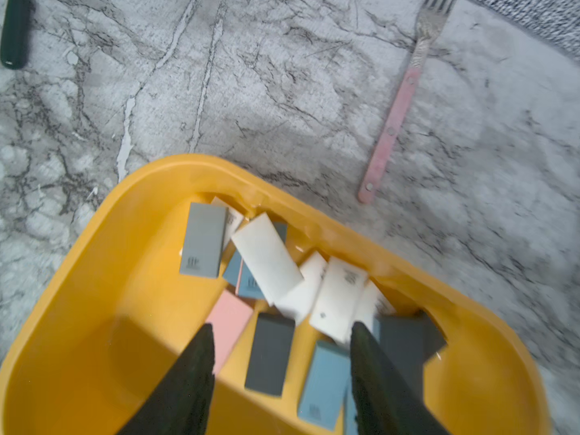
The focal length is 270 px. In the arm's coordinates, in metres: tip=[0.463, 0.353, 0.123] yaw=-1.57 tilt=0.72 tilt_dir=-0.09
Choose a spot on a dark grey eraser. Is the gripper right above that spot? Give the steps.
Dark grey eraser: at (269, 354)
Going straight down, the gripper lands at: (275, 304)
Gap right in the picture: about -0.004 m
Gap up in the picture: about -0.028 m
Picture right, in the arm's axes = (cos(yaw), sin(yaw)) = (cos(-1.57), sin(-1.57)) = (0.001, -1.000)
Picture up, in the arm's axes = (-sin(yaw), cos(yaw)) = (1.000, 0.001)
Move = gap right * picture right + gap up * picture up = -0.004 * (0.001, -1.000) + (-0.028) * (1.000, 0.001) = (-0.028, 0.004) m
New position = tip + move = (0.463, 0.353) + (-0.028, 0.004) = (0.435, 0.357) m
Distance to move = sqrt((-0.028)^2 + 0.004^2) = 0.028 m
Lined up (within 0.02 m)? 0.028 >= 0.02, so no
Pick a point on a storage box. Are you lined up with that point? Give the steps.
Storage box: at (66, 349)
Going straight down, the gripper lands at: (275, 304)
Gap right in the picture: about -0.116 m
Gap up in the picture: about -0.020 m
Picture right, in the arm's axes = (cos(yaw), sin(yaw)) = (cos(-1.57), sin(-1.57)) = (0.001, -1.000)
Picture up, in the arm's axes = (-sin(yaw), cos(yaw)) = (1.000, 0.001)
Move = gap right * picture right + gap up * picture up = -0.116 * (0.001, -1.000) + (-0.020) * (1.000, 0.001) = (-0.020, 0.116) m
New position = tip + move = (0.463, 0.353) + (-0.020, 0.116) = (0.443, 0.469) m
Distance to move = sqrt((-0.020)^2 + 0.116^2) = 0.118 m
Lined up (within 0.02 m)? 0.118 >= 0.02, so no
